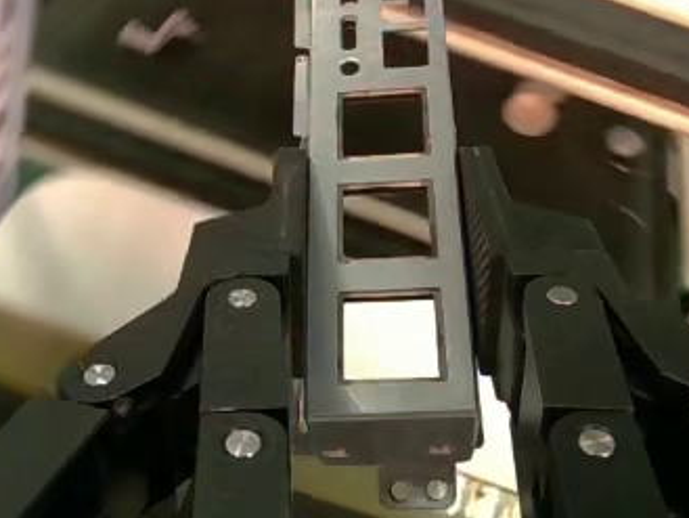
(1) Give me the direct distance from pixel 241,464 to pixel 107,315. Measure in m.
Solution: Around 0.465 m
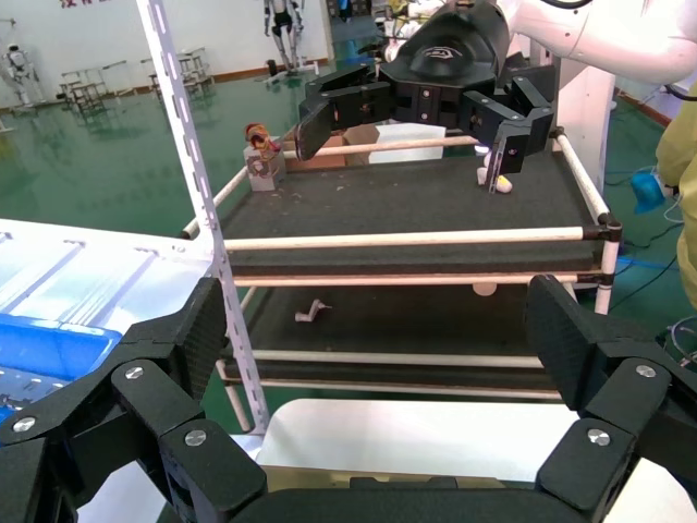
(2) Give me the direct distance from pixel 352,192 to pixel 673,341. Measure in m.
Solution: Around 2.245 m
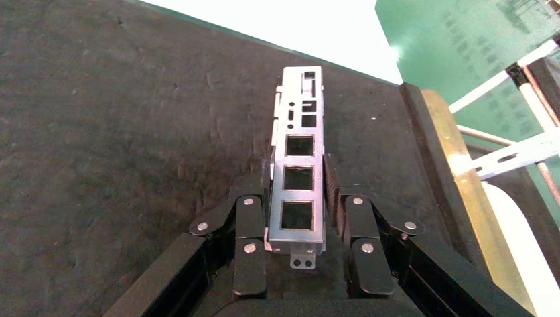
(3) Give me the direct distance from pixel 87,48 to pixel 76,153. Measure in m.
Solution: Around 0.069 m
